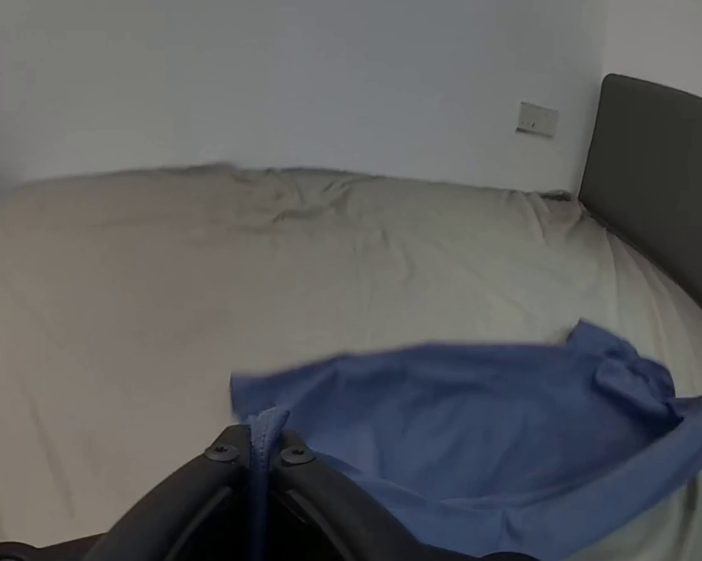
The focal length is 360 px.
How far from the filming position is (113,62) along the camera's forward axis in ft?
2.33

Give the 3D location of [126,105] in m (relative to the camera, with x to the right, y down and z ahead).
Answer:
(-0.614, -0.511, 0.789)

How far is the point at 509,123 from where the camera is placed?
1029mm

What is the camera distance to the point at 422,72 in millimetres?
908

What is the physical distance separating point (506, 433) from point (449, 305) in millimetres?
236

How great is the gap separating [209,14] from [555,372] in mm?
1065

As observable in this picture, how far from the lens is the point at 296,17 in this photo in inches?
30.19

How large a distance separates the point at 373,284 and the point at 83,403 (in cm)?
43.5

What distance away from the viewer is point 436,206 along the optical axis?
0.90 metres

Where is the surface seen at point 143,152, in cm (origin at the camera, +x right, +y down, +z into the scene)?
(-59.7, -38.7, 87.7)

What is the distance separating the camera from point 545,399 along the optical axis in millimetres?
381

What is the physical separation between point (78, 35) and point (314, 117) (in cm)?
74.5

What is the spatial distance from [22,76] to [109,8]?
36.8 cm

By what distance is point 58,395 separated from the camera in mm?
284

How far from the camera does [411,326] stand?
0.49 metres

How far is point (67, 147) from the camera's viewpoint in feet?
2.63

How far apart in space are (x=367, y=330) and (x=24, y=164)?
1.21 m

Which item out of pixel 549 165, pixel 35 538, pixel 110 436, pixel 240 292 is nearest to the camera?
pixel 35 538

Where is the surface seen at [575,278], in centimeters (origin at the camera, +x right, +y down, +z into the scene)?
(48.5, -0.2, 68.2)

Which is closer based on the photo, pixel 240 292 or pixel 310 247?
pixel 240 292

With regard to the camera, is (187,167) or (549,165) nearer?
(187,167)

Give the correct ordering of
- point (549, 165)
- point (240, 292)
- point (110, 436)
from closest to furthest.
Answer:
point (110, 436), point (240, 292), point (549, 165)

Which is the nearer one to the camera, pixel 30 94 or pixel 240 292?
pixel 240 292
